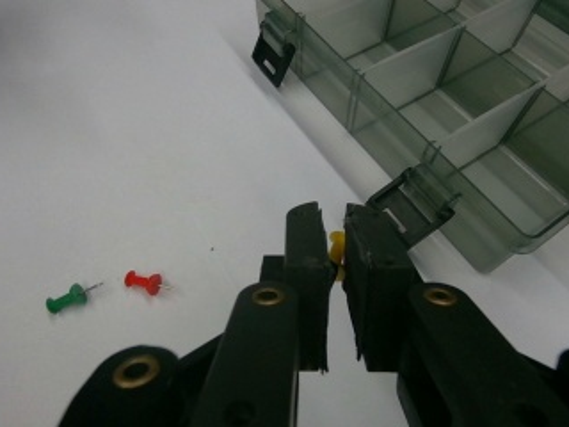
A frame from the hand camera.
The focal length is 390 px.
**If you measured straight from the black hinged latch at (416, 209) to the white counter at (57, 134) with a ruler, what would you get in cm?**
18.9 centimetres

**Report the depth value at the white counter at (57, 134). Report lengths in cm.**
21.1 centimetres

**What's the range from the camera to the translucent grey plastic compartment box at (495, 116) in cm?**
15.9 centimetres

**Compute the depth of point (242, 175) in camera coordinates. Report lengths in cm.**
19.4 centimetres

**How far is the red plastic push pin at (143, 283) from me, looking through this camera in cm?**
16.5 centimetres

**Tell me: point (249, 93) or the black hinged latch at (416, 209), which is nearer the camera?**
the black hinged latch at (416, 209)

